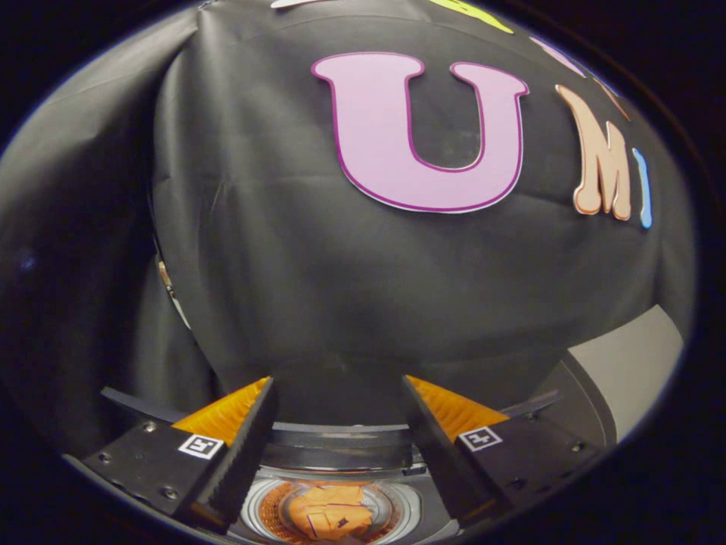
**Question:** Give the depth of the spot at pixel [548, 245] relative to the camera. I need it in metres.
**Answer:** 0.336

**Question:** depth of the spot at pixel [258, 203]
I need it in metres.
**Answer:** 0.307

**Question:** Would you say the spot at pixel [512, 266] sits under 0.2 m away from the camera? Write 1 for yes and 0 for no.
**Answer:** 0

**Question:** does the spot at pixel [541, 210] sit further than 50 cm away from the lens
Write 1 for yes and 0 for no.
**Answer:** 0

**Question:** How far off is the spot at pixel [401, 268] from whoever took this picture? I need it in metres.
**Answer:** 0.371

